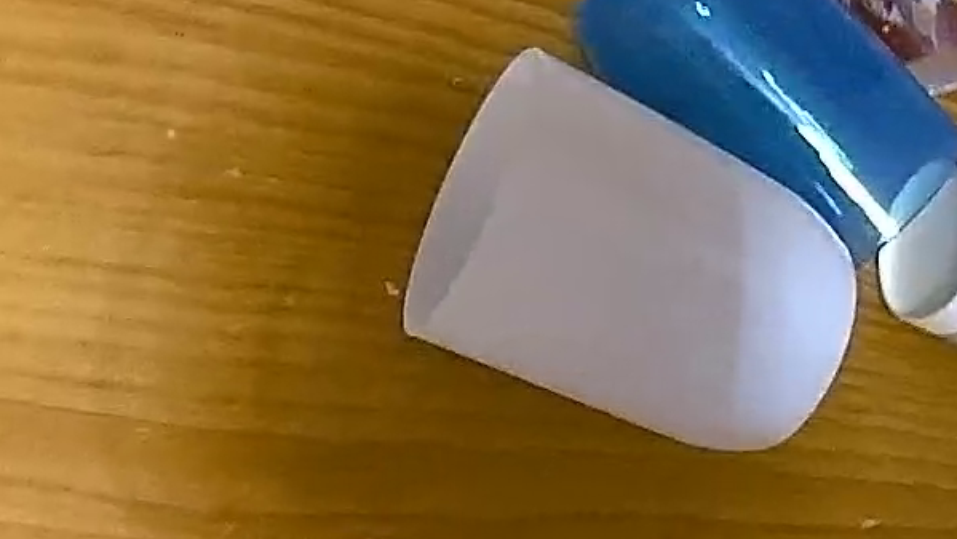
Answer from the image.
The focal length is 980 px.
A grasp on the frosted white cup at column 601, row 258 requires a jaw opening of about 6.0 centimetres.
The scene depth at the frosted white cup at column 601, row 258 is 18.3 centimetres.
